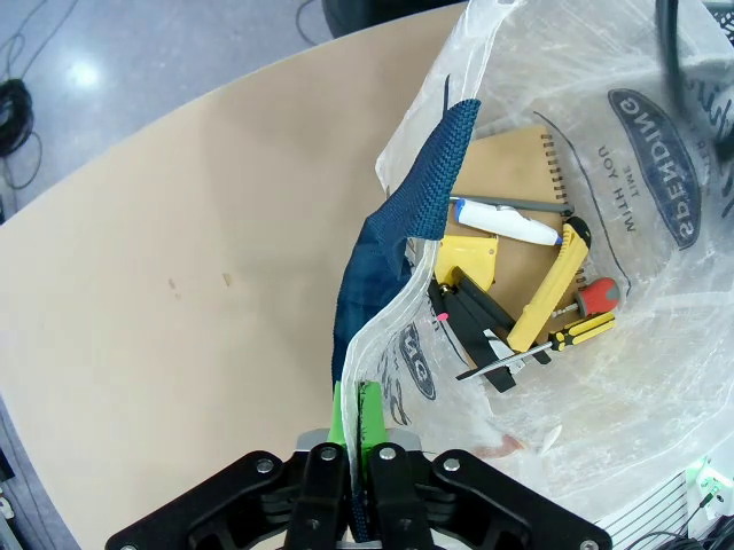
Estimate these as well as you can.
**Question:** Find a tan notebook and give the pixel. Write missing for anything that's not in the picture.
**Answer:** <516, 189>

**Question:** Where in the image do you see the red-handled screwdriver, and how far from the camera (in centimetres)? Write missing for anything that's not in the picture.
**Answer:** <594, 297>, 32 cm

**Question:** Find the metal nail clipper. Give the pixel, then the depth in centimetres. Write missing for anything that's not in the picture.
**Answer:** missing

**Question:** What's the depth of pixel <202, 250> in this frame? A rough figure will do.
**Answer:** About 38 cm.

**Question:** Please report the distance between the lens and the yellow cutter. A rough figure will do. Write missing for anything that's not in the picture.
**Answer:** About 32 cm.

